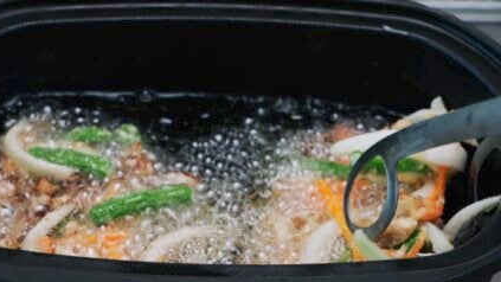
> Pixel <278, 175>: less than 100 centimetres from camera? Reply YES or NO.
YES
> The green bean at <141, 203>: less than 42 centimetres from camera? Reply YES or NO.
NO
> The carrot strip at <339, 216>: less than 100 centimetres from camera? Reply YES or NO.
YES
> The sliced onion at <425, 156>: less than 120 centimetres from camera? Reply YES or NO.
YES
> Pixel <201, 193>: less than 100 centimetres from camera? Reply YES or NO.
YES
